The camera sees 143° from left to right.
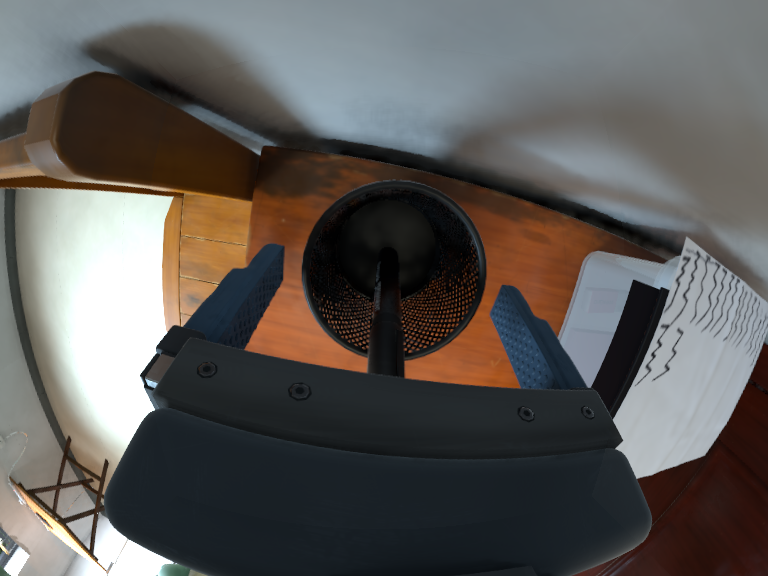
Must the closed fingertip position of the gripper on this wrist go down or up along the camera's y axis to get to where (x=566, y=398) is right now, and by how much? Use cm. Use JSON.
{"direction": "down", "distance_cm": 3.2}

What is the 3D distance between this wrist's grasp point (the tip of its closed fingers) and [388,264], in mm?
56

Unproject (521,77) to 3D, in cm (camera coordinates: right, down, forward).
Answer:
(4.0, -6.1, 6.8)

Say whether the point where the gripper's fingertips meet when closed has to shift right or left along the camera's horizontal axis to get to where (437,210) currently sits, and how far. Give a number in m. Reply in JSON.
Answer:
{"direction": "right", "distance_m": 0.027}

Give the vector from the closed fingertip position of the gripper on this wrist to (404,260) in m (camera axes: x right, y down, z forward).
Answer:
(0.011, -0.019, 0.091)

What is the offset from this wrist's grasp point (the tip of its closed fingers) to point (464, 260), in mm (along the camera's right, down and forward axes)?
(42, -13, 23)

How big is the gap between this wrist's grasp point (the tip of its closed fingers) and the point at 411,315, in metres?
0.061

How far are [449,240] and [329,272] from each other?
0.270ft

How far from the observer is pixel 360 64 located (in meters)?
0.083

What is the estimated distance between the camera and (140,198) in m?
0.929

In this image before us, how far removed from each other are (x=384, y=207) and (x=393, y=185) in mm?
97

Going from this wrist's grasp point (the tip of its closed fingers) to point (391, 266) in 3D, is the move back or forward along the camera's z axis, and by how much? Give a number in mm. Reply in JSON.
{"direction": "forward", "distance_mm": 53}

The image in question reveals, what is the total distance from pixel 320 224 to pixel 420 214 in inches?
4.48

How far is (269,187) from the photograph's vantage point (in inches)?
8.87

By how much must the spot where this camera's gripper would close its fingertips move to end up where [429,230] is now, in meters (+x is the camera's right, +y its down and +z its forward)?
(0.031, -0.042, 0.085)

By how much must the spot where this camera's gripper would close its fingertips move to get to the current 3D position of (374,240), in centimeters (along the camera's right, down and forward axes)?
(-1.2, -3.4, 8.6)

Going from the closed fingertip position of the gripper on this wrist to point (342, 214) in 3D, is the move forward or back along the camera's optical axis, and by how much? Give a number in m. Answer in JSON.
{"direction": "forward", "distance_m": 0.032}

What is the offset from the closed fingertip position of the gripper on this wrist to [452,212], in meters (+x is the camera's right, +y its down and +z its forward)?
(0.031, -0.036, 0.001)

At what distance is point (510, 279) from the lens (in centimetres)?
25.2

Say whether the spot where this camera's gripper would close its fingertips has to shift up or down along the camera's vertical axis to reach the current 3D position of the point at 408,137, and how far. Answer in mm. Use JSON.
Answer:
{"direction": "up", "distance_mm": 93}
